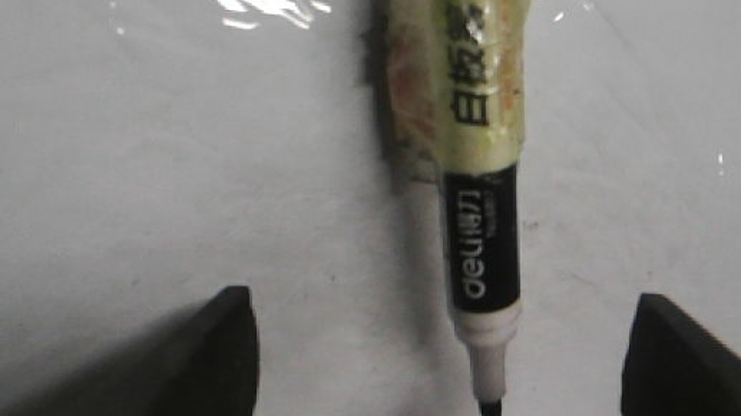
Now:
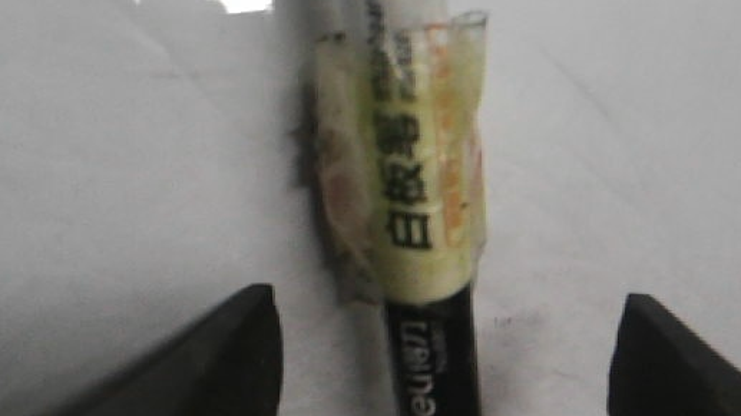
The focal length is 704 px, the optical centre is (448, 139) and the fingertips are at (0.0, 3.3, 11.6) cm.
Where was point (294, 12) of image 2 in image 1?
out of view
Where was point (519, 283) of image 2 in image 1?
[546, 191]
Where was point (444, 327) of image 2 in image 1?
[495, 197]
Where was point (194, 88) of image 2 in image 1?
out of view
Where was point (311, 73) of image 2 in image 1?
out of view
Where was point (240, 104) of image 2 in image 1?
[320, 5]
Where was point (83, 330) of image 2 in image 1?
[182, 192]
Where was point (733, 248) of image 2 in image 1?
[730, 178]
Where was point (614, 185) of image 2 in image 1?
[630, 111]
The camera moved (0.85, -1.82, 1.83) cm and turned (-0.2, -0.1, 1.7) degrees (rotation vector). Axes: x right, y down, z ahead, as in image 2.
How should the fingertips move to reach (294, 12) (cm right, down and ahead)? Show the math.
Same point in image 1: out of view, so can't triangulate
Depth ≈ 10.7 cm
Right of the camera = (x - centre x) · depth / focal length = (294 - 448) · 10.7 / 704 = -2.3 cm
Down from the camera = (y - centre y) · depth / focal length = (12 - 139) · 10.7 / 704 = -1.9 cm
From the fingertips = (right, down, depth) - fingertips = (-2.3, -1.9, 10.7) - (0.0, 3.3, 11.6) = (-2.3, -5.2, -0.9) cm
Between the fingers? no
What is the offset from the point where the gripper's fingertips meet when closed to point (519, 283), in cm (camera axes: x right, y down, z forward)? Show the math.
Same point in image 1: (546, 191)
Lens distortion: small
With the camera's turn undone = (546, 191) rotated by (0.2, 0.1, -1.7) degrees = (549, 186)
Shift in y = 186 - 283 = -97 px
Pixels from centre = 186 - 139 = 47 px
Depth = (focal length · move down - pixels from centre · move ahead) / shift = (704 · (-1.82) - 47 · 1.83) / (-97) = (-1281.28 - 86.01) / (-97) = -1367.29 / (-97) = 14.1 cm
Right of the camera = (x - centre x) · depth / focal length = (519 - 448) · 14.1 / 704 = 1.4 cm
Down from the camera = (y - centre y) · depth / focal length = (283 - 139) · 14.1 / 704 = 2.9 cm
From the fingertips = (right, down, depth) - fingertips = (1.4, 2.9, 14.1) - (0.0, 3.3, 11.6) = (1.4, -0.4, 2.5) cm
Between the fingers? no
